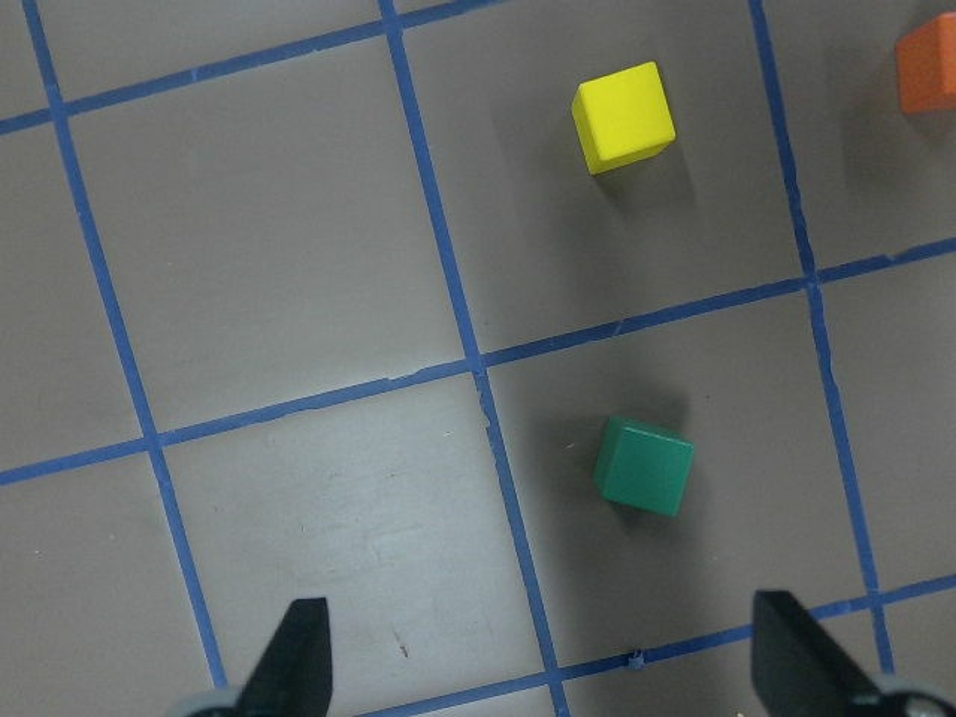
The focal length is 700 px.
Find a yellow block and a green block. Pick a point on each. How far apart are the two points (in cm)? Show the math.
Yellow block: pixel (622, 118), depth ~ 42.8 cm
Green block: pixel (647, 466), depth ~ 44.6 cm
Offset across the image ~ 21.7 cm
Depth offset = 44.6 - 42.8 = 1.8 cm
Straight-line distance = sqrt(offset across the image**2 + depth offset**2) = sqrt(21.7**2 + 1.8**2) = 21.8 cm
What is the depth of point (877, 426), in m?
0.50
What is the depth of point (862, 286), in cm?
48.3
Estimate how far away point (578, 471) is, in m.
0.50
